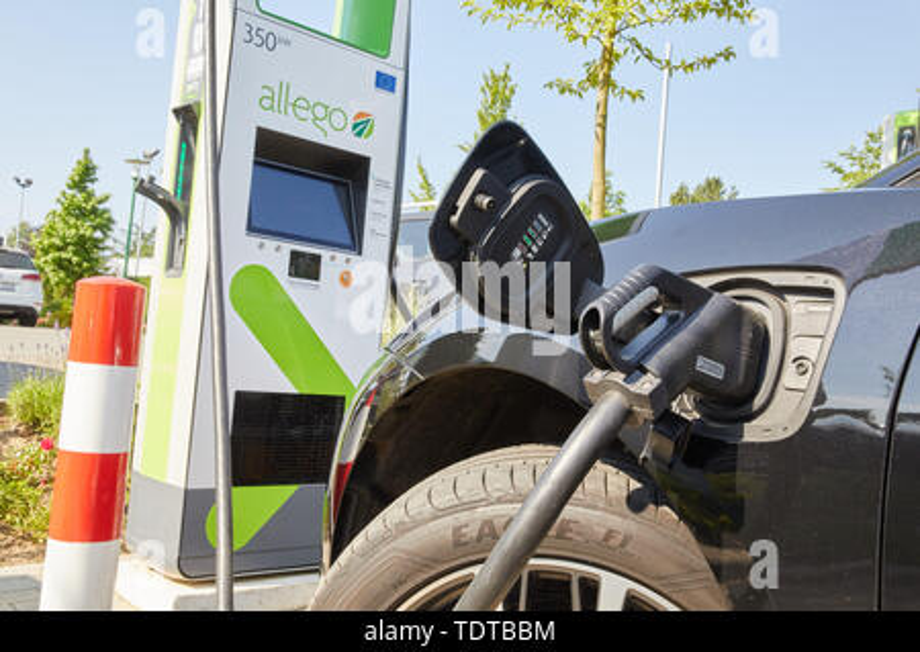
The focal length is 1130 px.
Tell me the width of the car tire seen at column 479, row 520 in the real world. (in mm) Probably around 263 millimetres.
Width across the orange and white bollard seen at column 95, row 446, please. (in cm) I'd estimate 14.1 centimetres.
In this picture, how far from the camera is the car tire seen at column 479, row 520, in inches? I'd estimate 75.1 inches.
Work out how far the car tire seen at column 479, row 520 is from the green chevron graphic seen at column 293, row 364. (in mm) 2170 millimetres
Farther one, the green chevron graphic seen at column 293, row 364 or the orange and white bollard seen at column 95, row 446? The green chevron graphic, it's more distant.
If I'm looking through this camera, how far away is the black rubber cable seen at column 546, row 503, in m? 1.664 metres, roughly.
